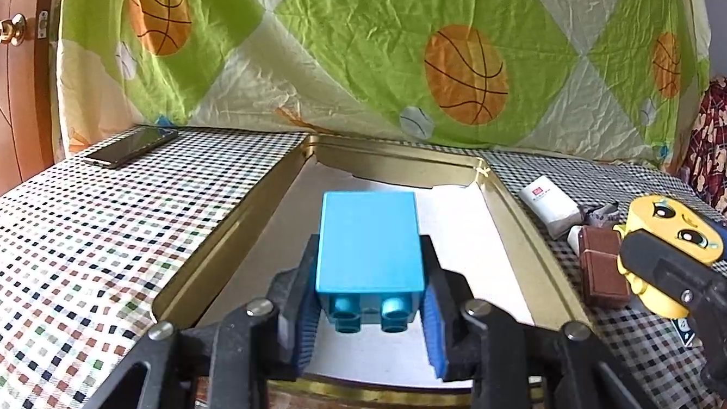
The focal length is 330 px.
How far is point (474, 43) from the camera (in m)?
0.48
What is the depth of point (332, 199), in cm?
11.1
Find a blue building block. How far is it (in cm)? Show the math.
Pixel: (371, 266)
Endpoints: (317, 262), (422, 262)
Apparent size = 422 - 317 = 105 px
True size ≈ 3.0 cm
Depth = focal length · true size / apparent size = 330 · 3.0 / 105 = 9.4 cm
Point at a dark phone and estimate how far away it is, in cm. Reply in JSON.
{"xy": [138, 141], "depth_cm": 40.6}
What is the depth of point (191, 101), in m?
0.47
